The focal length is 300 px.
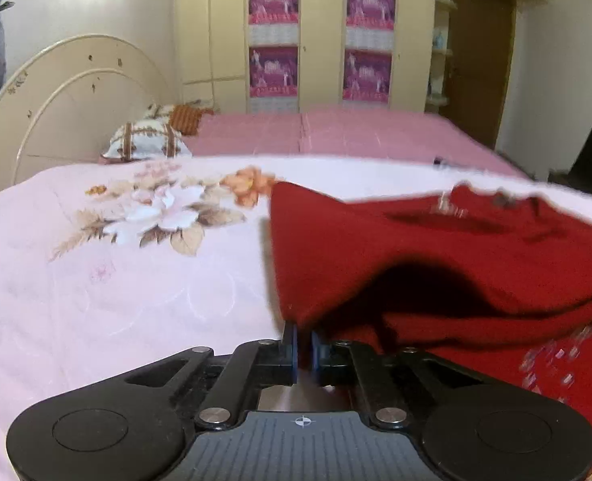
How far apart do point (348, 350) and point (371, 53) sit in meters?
2.563

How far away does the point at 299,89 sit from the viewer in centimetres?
223.5

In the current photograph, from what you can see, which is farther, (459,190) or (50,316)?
(459,190)

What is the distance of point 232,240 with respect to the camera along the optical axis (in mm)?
239

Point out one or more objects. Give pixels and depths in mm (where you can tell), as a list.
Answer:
- floral sheet (122, 260): 214 mm
- pink bed (344, 135): 1216 mm
- round cream headboard (62, 111)
- red knit sweater (444, 256)

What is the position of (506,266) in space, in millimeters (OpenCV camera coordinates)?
(142, 15, 166)

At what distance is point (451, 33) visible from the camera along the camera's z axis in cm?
217.9

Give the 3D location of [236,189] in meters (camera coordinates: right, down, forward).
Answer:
(-0.061, -0.053, 0.305)

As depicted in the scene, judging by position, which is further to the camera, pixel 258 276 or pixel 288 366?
pixel 258 276

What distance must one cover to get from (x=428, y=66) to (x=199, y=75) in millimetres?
1910

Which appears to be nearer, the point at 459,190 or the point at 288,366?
the point at 288,366

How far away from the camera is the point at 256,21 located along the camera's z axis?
73.78 inches

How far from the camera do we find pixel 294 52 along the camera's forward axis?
204.9 centimetres

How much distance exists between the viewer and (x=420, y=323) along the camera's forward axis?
0.143m

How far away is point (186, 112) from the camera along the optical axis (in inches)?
62.61

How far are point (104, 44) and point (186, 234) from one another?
155.1cm

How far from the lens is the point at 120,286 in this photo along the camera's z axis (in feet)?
0.627

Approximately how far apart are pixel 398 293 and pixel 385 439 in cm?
11.5
